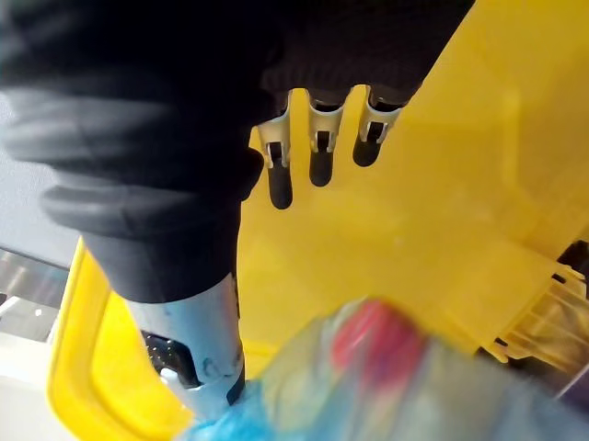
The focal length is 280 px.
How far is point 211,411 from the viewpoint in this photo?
9.1 cm

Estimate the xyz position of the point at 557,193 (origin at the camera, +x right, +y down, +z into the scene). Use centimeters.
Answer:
(21.2, -2.9, 21.4)

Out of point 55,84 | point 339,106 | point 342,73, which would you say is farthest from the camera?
point 339,106

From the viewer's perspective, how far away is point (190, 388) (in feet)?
0.265

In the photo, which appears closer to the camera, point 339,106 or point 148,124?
point 148,124

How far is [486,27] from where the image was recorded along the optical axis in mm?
168

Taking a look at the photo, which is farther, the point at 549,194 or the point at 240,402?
the point at 549,194

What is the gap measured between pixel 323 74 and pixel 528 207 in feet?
0.794

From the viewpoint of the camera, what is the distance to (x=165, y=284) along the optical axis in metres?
0.060

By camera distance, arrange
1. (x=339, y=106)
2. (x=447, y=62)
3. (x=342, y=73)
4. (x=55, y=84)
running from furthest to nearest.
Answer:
(x=447, y=62), (x=339, y=106), (x=342, y=73), (x=55, y=84)

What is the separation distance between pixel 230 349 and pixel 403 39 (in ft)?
0.288

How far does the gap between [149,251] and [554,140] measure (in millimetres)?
282

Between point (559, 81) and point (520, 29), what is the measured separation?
0.054m

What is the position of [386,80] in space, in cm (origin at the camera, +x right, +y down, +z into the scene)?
(2.4, -3.6, 6.7)

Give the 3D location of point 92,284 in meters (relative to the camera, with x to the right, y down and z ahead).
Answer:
(-0.103, 0.029, 0.147)

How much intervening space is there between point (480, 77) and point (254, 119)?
0.198 meters

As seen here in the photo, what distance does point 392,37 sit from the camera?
0.179 feet

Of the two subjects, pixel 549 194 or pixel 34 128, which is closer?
pixel 34 128

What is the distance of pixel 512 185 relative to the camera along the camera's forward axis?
0.215 metres

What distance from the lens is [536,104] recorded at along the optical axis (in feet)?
0.652

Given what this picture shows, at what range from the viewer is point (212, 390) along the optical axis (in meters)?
0.084

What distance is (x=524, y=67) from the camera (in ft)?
0.617

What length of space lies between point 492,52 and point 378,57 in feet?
0.590
